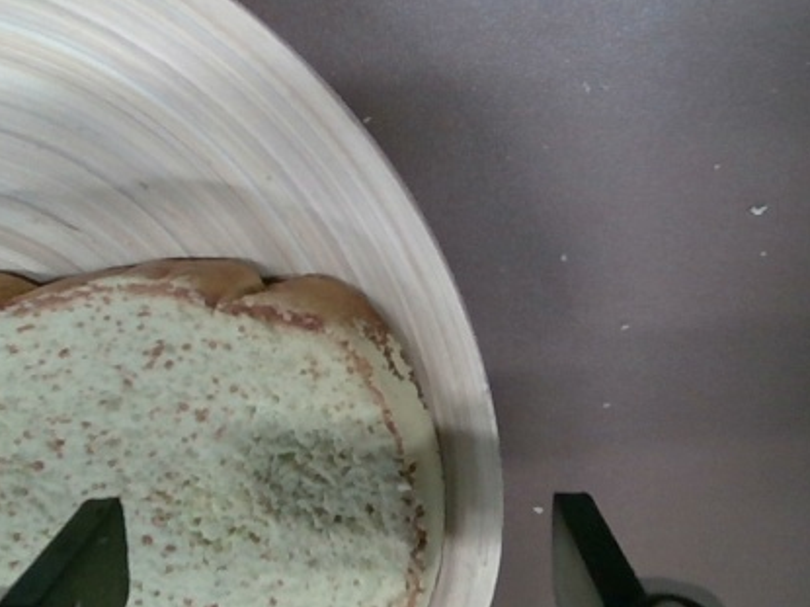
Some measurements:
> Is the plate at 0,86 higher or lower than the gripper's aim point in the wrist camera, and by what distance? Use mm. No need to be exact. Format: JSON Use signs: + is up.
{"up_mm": 94}
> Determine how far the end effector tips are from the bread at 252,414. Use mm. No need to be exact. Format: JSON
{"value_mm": 32}
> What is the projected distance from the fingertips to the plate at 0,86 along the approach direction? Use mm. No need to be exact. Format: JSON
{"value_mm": 30}
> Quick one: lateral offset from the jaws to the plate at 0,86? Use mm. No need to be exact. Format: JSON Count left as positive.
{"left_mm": 83}
